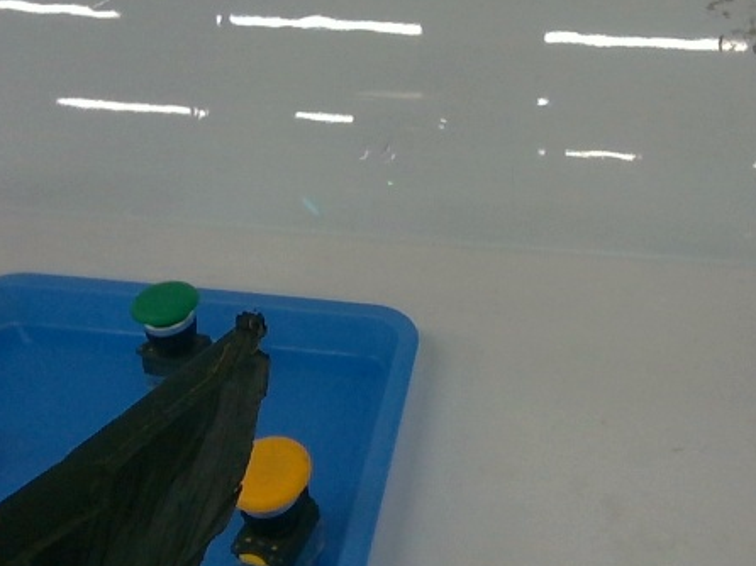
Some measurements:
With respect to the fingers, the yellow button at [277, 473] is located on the left.
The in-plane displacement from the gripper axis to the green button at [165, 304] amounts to 20 cm to the left and 19 cm down.
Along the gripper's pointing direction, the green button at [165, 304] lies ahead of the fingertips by 24 cm.
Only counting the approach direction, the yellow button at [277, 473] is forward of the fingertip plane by 13 cm.
